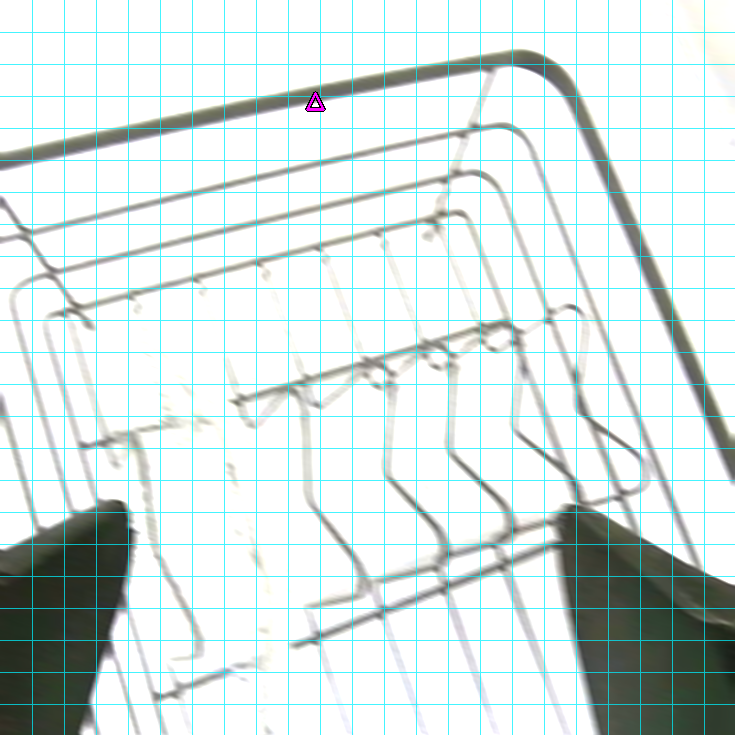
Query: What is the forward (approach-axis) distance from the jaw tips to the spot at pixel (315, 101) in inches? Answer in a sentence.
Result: Along where the gripper points, the separation between its tips and the spot at pixel (315, 101) is 7.2 inches.
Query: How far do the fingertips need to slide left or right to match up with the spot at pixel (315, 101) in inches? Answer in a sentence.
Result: In the left-right direction, the spot at pixel (315, 101) is displaced from the claw by 0.6 inches left.
